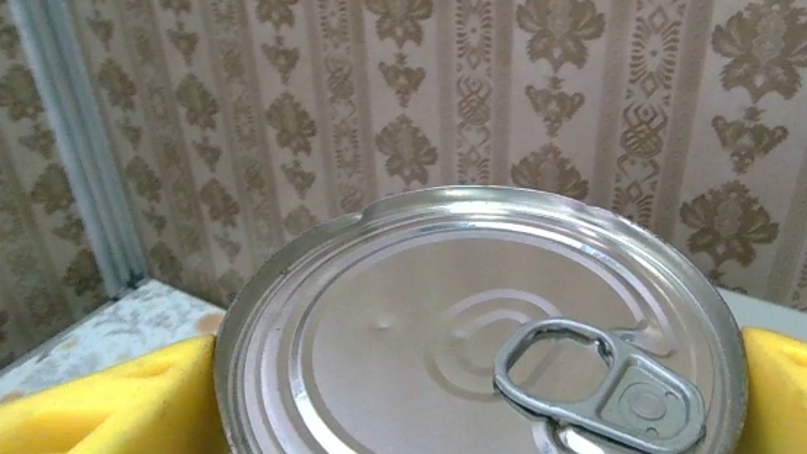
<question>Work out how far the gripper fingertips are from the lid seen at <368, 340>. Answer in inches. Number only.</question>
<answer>0.7</answer>
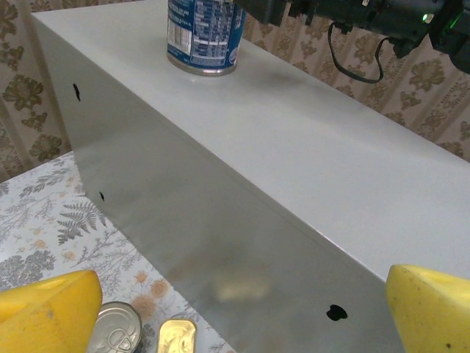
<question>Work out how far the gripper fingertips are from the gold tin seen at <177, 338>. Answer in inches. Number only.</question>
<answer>14.9</answer>
